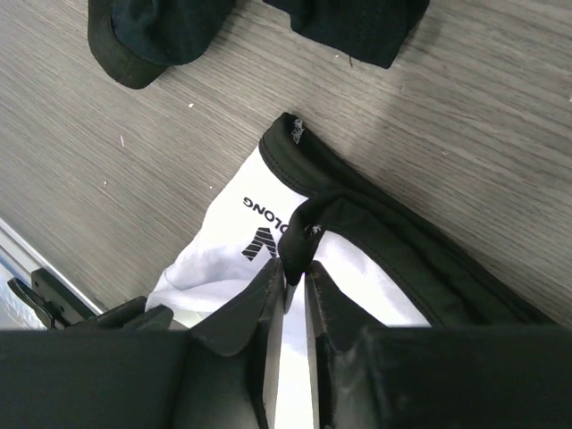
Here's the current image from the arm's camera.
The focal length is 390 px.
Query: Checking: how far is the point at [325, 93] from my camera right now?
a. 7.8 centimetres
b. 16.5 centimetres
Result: b.
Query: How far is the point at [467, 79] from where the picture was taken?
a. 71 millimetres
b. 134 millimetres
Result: b.
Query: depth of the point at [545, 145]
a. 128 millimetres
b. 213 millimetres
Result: a.
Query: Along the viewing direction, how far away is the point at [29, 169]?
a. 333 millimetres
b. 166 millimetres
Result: a.
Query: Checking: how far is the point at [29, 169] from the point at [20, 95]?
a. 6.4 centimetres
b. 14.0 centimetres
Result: a.
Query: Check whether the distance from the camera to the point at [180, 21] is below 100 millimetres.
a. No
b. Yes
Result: a.
